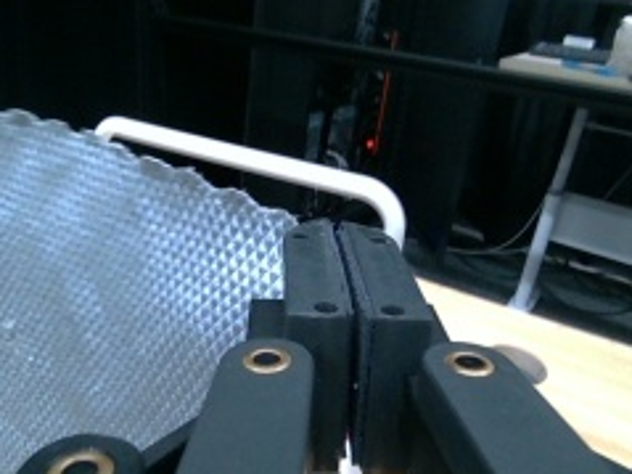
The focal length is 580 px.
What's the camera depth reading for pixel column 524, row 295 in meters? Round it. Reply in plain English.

Pixel column 524, row 295 sits 1.7 m from the camera.

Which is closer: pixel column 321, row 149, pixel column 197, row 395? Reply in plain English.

Of pixel column 321, row 149 and pixel column 197, row 395, the lower depth value goes to pixel column 197, row 395.

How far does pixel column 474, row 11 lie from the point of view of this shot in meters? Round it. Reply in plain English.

The estimated depth of pixel column 474, row 11 from the camera is 1.6 m.

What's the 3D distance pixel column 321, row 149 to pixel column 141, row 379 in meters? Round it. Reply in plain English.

The 3D distance between pixel column 321, row 149 and pixel column 141, row 379 comes to 1.8 m.

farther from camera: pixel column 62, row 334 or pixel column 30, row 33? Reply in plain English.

Of pixel column 62, row 334 and pixel column 30, row 33, the one sitting further away is pixel column 30, row 33.

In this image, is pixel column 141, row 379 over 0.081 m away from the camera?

yes

